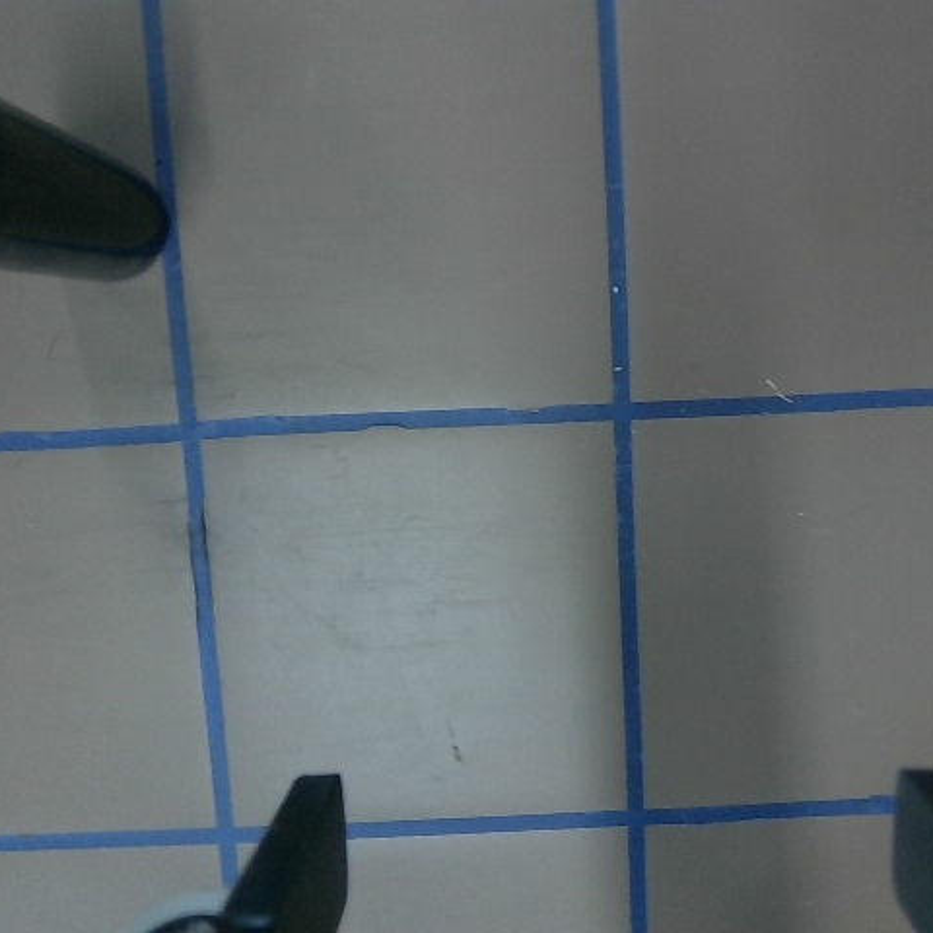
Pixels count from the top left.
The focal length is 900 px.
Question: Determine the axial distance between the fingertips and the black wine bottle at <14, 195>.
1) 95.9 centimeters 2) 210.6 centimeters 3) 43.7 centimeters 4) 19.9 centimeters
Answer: 4) 19.9 centimeters

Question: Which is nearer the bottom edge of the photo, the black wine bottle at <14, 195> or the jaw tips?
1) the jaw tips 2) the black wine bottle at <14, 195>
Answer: 1) the jaw tips

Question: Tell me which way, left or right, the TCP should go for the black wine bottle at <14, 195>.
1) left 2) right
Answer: 1) left

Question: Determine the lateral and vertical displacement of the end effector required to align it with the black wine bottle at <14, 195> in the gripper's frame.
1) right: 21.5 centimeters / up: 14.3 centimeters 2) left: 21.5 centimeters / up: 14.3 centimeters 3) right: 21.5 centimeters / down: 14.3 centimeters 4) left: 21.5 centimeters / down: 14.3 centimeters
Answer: 2) left: 21.5 centimeters / up: 14.3 centimeters

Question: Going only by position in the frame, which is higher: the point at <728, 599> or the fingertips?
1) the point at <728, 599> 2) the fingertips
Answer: 1) the point at <728, 599>

